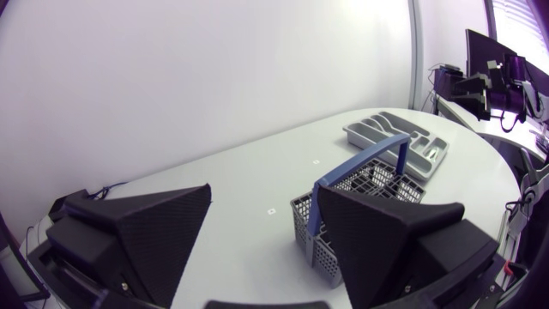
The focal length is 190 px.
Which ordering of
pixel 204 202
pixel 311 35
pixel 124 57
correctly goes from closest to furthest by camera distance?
1. pixel 204 202
2. pixel 124 57
3. pixel 311 35

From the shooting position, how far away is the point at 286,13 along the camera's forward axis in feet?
2.113

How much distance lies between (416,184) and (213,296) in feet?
1.410

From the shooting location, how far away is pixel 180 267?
0.213ft

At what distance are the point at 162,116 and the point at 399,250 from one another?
0.711 meters

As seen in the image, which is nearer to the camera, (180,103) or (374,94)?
(180,103)

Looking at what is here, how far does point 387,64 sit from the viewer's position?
3.196ft

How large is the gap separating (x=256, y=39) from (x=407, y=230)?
2.386ft

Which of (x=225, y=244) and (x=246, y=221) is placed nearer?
(x=225, y=244)

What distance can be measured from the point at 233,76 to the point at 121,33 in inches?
17.61

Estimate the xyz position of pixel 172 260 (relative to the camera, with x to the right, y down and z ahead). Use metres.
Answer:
(-0.038, 0.048, 0.061)

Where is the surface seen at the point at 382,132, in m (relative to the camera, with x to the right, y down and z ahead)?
(0.405, -0.026, 0.596)

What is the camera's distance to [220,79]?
0.652 m

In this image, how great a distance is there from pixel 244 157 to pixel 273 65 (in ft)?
1.198

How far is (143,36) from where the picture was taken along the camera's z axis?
47.8 cm

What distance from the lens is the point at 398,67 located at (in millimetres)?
1022

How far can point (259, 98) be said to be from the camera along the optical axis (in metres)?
0.743

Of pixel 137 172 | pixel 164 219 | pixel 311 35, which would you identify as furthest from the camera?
pixel 311 35

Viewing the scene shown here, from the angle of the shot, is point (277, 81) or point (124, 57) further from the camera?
point (277, 81)

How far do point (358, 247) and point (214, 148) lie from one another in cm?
72.4

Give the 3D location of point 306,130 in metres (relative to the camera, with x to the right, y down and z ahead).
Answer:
(0.170, -0.039, 0.810)

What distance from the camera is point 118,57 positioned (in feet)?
1.524

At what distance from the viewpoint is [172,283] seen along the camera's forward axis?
5.8 centimetres
